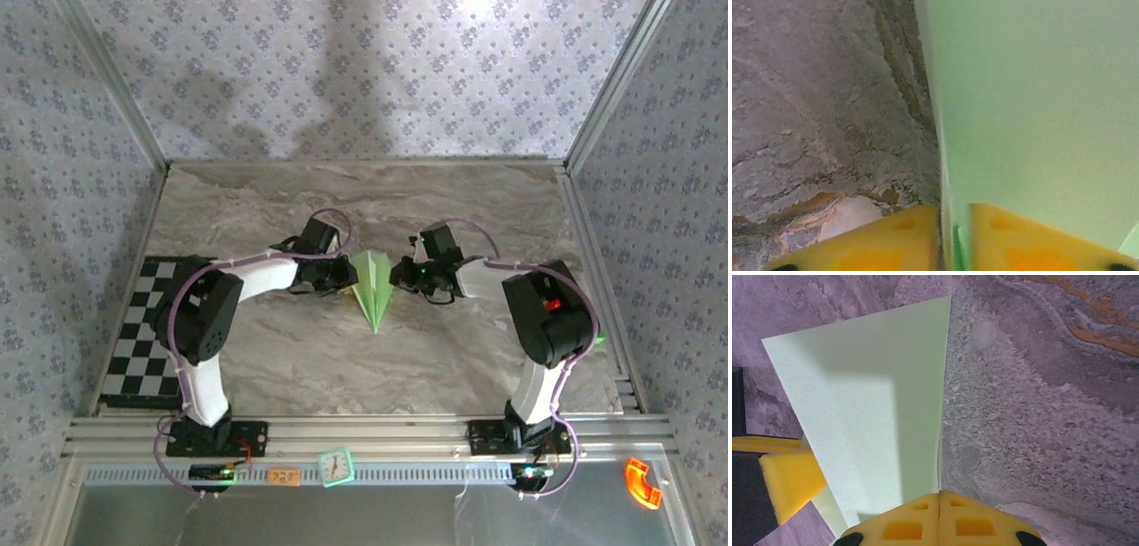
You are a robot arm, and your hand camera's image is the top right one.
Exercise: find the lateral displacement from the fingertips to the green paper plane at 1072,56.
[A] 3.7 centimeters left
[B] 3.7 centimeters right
[B]
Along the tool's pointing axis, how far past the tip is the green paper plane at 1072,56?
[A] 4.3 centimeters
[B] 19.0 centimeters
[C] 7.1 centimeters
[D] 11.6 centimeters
[A]
